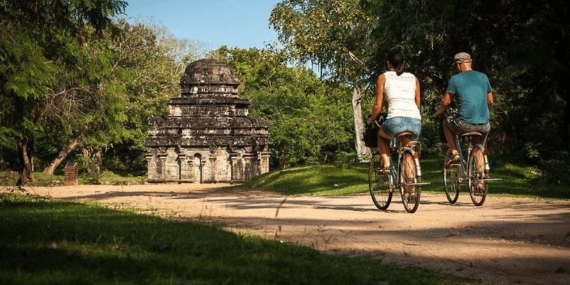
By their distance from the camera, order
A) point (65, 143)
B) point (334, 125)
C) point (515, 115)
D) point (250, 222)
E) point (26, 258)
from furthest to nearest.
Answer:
point (334, 125), point (65, 143), point (515, 115), point (250, 222), point (26, 258)

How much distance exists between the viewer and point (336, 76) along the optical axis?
47.5 m

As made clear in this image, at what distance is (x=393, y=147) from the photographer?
1119 cm

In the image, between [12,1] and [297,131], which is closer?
[12,1]

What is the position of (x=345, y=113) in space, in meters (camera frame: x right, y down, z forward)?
(4.15, -1.96, 60.94)

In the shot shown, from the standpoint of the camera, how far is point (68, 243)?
21.0 feet

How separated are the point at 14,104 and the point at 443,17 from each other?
14879 mm

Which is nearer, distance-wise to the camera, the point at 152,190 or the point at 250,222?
the point at 250,222

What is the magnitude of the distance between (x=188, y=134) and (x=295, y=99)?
17.2 m

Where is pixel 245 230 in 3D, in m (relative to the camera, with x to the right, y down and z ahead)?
(-0.39, 0.88, 8.84)

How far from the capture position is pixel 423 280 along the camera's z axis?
5.77 metres

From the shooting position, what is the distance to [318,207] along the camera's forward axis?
12805 mm

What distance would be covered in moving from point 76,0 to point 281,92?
48.2 meters

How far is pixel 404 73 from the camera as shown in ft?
36.2

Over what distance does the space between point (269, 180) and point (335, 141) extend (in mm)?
30148

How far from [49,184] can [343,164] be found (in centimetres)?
1527

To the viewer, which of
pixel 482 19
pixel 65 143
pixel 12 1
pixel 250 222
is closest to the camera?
pixel 250 222

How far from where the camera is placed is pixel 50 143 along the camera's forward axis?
178 ft

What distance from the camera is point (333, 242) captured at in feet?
25.9

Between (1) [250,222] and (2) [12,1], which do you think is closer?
(1) [250,222]

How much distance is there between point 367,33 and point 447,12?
89.6 ft

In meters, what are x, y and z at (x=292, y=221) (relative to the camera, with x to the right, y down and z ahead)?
(0.09, 0.90, 10.17)

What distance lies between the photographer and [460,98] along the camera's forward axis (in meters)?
11.6
